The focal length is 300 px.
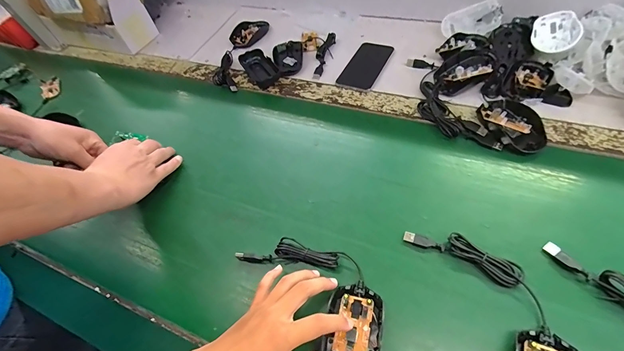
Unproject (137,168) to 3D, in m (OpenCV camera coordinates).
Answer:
(-0.243, -0.010, 0.420)

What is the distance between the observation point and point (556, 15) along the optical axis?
1.732 feet

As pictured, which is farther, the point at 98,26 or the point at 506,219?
the point at 98,26

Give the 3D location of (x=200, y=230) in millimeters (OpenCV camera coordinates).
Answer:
(-166, 82, 447)

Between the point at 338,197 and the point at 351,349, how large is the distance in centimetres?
19.1

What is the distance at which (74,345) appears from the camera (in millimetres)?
474

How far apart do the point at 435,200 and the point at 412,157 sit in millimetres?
75

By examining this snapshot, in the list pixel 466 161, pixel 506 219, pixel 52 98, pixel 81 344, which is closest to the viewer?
pixel 506 219

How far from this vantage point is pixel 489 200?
399 millimetres

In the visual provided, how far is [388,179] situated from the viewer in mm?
430

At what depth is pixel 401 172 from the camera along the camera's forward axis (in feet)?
1.420

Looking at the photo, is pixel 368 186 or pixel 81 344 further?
pixel 81 344

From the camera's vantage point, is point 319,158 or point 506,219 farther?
point 319,158

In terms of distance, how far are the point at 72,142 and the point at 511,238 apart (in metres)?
0.639

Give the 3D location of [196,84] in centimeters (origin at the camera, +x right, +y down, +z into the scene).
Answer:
(-24.9, -19.6, 64.5)

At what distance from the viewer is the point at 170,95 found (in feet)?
2.100

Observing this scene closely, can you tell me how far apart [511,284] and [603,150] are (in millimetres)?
249

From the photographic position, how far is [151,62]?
686mm

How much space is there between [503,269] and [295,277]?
0.234 m

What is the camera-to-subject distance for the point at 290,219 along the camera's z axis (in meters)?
0.420

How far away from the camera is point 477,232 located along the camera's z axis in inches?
14.90

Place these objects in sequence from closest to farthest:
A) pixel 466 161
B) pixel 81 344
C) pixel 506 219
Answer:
pixel 506 219, pixel 466 161, pixel 81 344

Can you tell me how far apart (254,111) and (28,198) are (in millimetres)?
373
